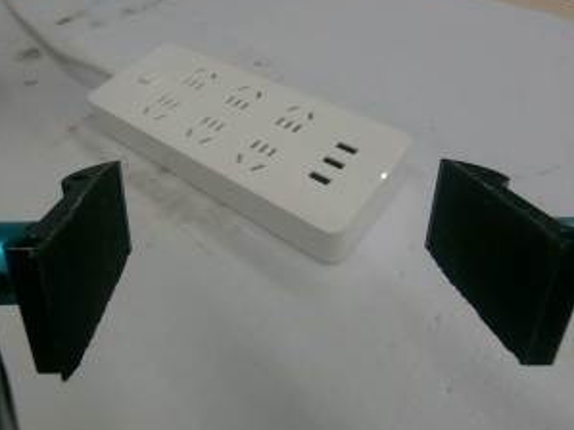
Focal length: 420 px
Prompt: Which has more distance from the camera: the spot at 486,217 or the strip located at 252,143? Format: JSON
Response: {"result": "strip located at 252,143"}

Prompt: Which has more distance from the camera: the spot at 225,381 or the spot at 279,248? Format: JSON
Response: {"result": "spot at 279,248"}

Prompt: Which has more distance from the camera: the spot at 96,20 or the spot at 58,308? Format: JSON
Response: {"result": "spot at 96,20"}

Prompt: Which has more distance from the camera: the spot at 417,100 or the spot at 404,202? Format: JSON
Response: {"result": "spot at 417,100"}

